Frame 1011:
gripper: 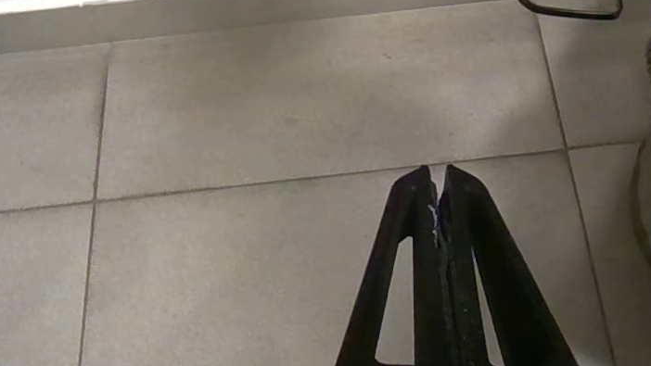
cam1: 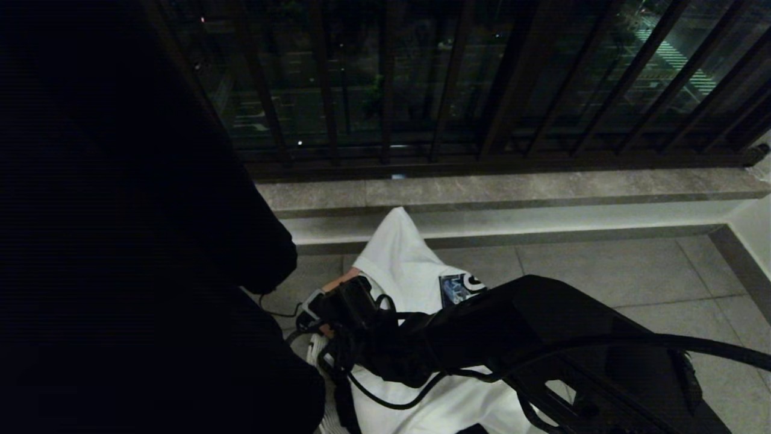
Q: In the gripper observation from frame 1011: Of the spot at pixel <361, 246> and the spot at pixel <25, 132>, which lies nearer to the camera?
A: The spot at pixel <361, 246>.
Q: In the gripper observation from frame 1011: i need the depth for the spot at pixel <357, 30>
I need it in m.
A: 0.81 meters.
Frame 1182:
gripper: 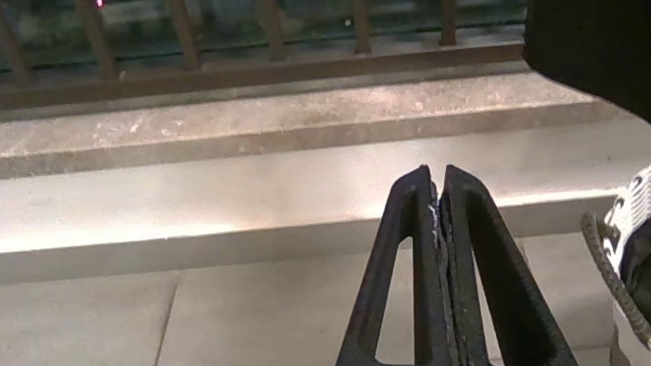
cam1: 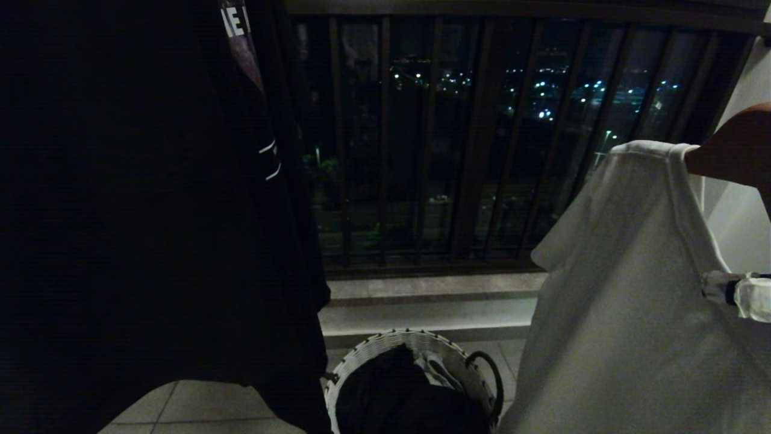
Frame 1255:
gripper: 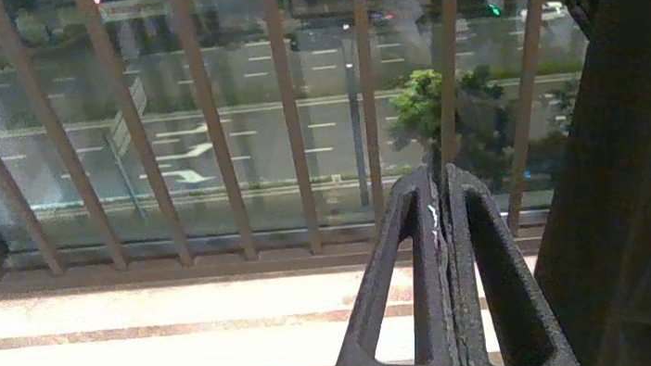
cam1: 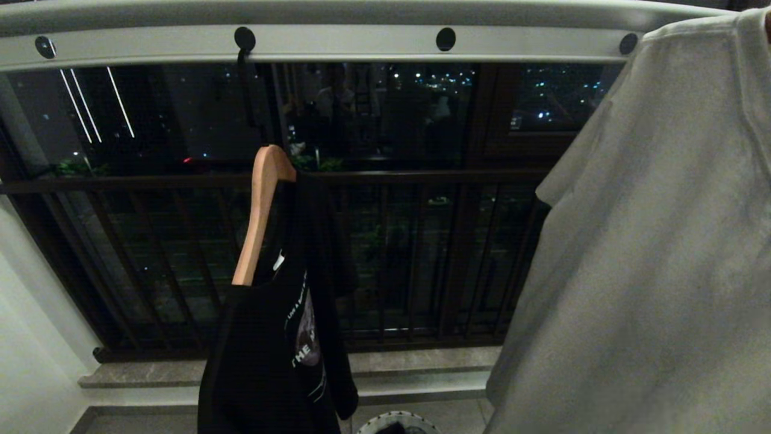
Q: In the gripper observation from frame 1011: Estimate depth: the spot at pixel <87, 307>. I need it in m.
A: 0.73 meters.
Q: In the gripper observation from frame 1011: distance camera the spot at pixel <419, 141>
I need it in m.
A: 0.74 meters.
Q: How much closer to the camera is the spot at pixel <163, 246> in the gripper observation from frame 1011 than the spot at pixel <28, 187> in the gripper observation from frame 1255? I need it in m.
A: 0.37 meters.
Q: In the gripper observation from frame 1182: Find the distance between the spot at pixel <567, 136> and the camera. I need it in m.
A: 0.89 meters.
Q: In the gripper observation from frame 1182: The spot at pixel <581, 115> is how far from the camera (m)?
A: 0.83 meters.
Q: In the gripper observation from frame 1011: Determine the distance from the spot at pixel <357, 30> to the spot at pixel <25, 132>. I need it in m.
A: 0.45 meters.
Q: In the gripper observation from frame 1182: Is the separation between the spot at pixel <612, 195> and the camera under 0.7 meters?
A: No.
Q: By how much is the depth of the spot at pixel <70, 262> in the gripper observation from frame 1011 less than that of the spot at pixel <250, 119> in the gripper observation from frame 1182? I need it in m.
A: 0.14 meters.
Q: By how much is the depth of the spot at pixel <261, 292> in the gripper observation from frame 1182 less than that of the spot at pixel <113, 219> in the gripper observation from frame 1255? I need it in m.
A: 0.16 meters.
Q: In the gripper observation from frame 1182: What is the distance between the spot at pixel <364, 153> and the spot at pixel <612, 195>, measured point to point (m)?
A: 0.41 meters.
